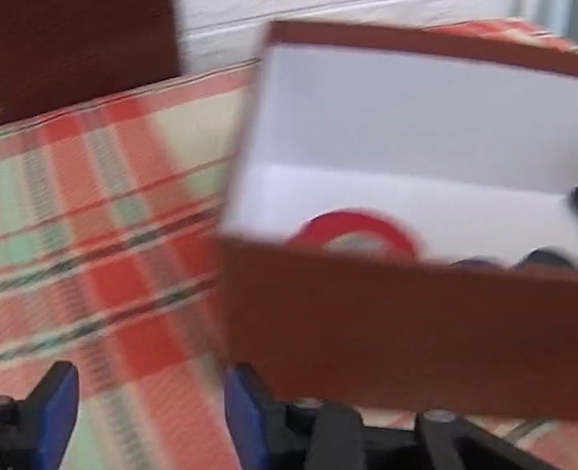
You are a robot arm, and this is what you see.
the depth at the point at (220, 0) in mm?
487mm
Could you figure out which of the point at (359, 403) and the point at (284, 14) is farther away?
The point at (284, 14)
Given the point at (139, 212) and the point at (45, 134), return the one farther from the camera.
The point at (45, 134)
